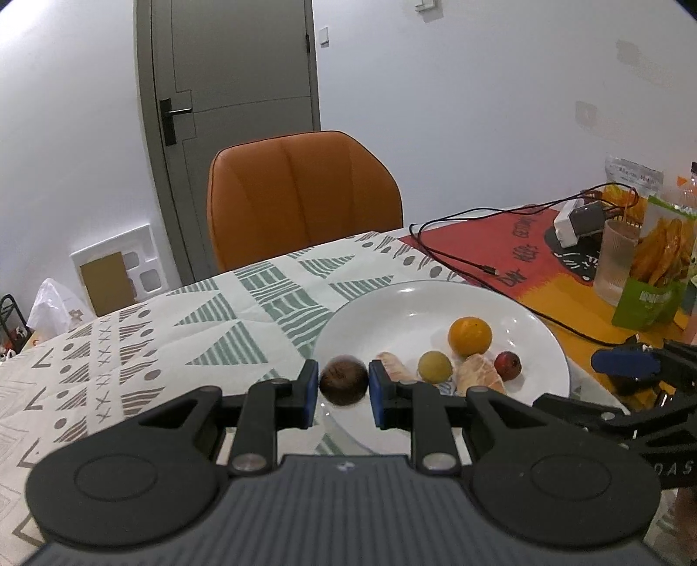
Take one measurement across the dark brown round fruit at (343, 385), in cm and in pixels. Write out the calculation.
Actual span ≈ 2.2 cm
Opposite edges: (343, 355), (343, 406)
Apparent span = 406 - 355 = 51 px
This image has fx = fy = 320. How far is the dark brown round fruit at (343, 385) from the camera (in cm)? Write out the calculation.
Depth = focal length · actual span / apparent span = 320 · 2.2 / 51 = 13.8 cm
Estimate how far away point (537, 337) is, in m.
0.251
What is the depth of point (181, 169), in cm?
133.3
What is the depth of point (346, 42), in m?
1.133
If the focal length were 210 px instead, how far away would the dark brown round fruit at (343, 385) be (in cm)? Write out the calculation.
Depth = focal length · actual span / apparent span = 210 · 2.2 / 51 = 9.1 cm
